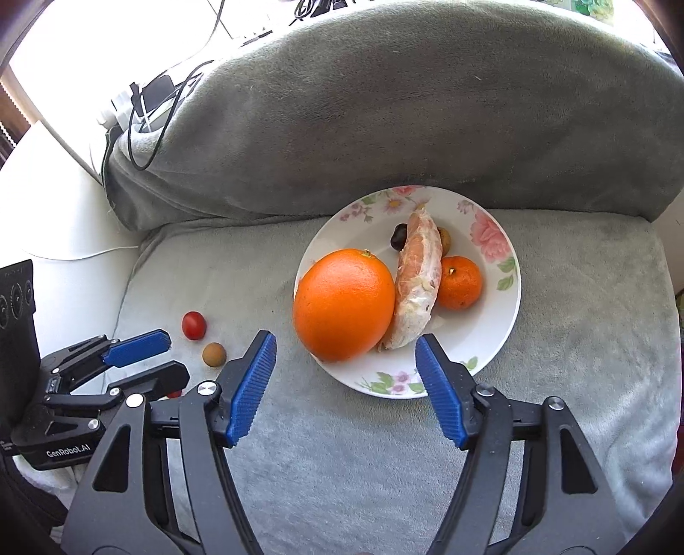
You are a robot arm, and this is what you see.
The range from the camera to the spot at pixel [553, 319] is 0.158 m.
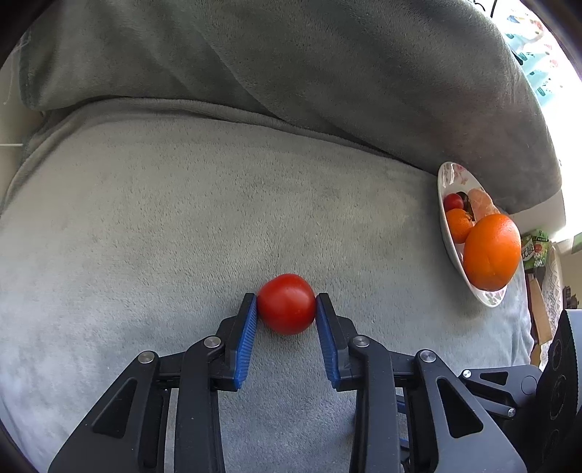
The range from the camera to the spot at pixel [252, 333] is 0.101 m.
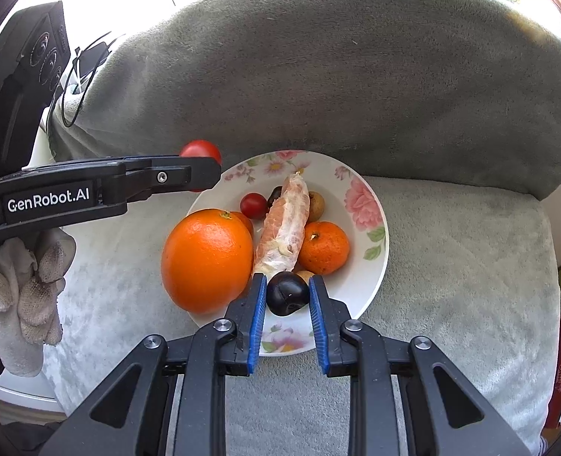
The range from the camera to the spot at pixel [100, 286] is 0.241 m.
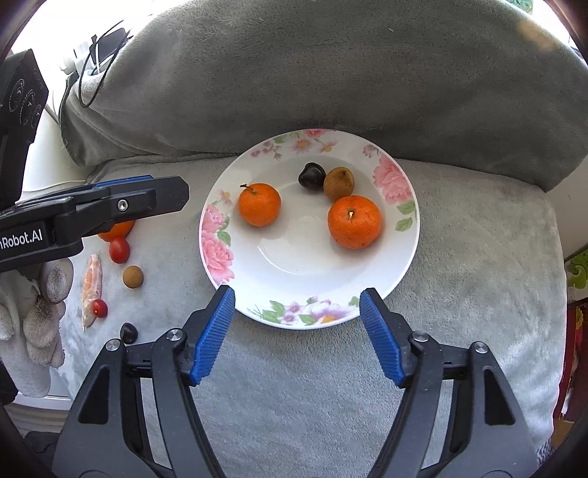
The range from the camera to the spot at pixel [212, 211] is 0.192 m.
